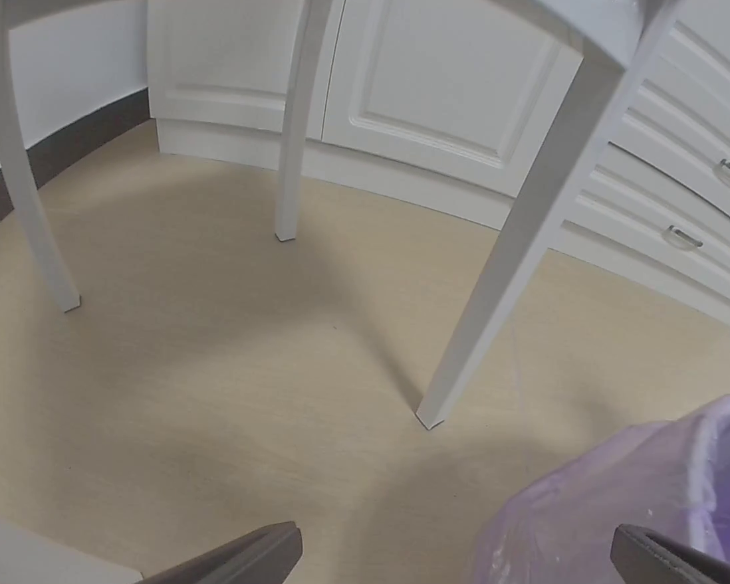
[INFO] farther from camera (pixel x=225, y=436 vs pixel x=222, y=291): Pixel x=222, y=291.
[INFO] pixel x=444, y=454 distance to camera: 12.9 in.
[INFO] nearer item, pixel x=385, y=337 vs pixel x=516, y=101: Pixel x=385, y=337.
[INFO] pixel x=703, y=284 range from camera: 24.0 in.
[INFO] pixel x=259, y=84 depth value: 24.6 in.
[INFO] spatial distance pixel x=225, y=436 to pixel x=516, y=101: 25.8 in.
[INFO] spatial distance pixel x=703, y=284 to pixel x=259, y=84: 43.4 in.
